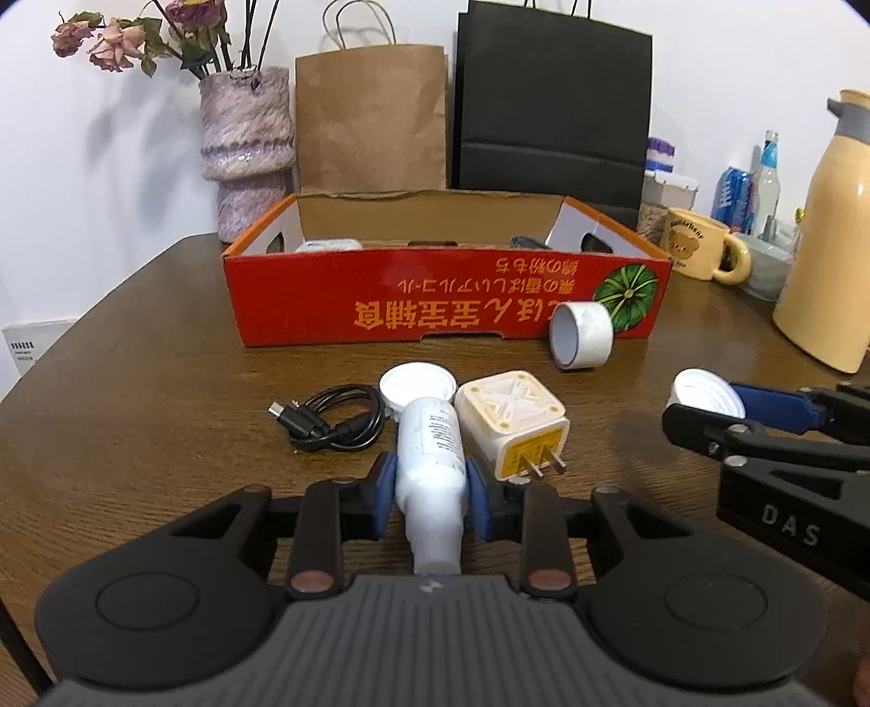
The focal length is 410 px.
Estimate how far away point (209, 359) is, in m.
0.267
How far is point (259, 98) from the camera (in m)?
0.392
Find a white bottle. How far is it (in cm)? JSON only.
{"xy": [430, 477], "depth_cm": 12.5}
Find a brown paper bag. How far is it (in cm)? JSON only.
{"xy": [370, 106], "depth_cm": 45.4}
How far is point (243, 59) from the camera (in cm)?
35.3
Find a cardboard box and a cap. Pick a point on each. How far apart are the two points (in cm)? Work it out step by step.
Cardboard box: at (387, 290), depth ≈ 26.3 cm
Cap: at (403, 384), depth ≈ 22.1 cm
Gap in the image plane ≈ 6.0 cm
Depth gap = 26.3 - 22.1 = 4.2 cm
Distance = sqrt(gap in the image plane^2 + depth gap^2) = sqrt(6.0^2 + 4.2^2) = 7.3 cm
